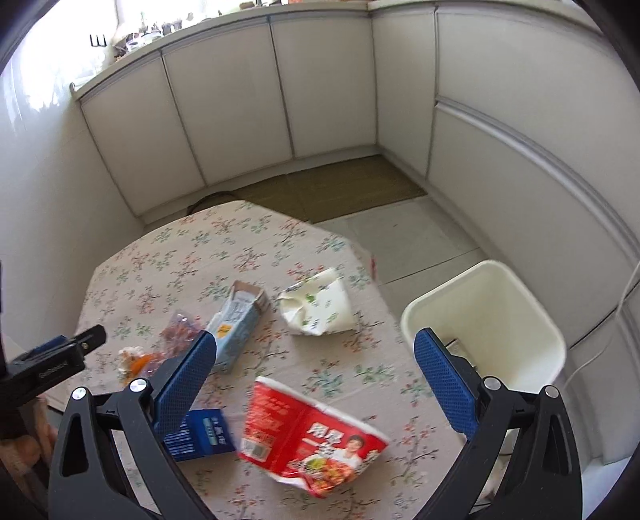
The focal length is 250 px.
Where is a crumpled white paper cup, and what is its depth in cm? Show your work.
Position in the image: (320, 308)
Edge pixels: (284, 321), (348, 295)
Size in pixels = √((348 - 284)² + (321 - 295)²) = 69 px
Real size ≈ 8.2 cm
Distance from the camera = focal length · real size / size in pixels = 250 · 8.2 / 69 = 29.7 cm
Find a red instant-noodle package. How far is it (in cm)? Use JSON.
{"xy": [308, 434], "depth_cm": 19.8}
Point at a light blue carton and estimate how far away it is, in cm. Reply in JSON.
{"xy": [236, 328], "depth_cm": 27.9}
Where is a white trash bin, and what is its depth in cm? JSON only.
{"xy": [491, 320], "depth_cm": 36.5}
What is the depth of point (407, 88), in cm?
65.9
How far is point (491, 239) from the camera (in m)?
0.577
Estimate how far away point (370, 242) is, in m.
0.756
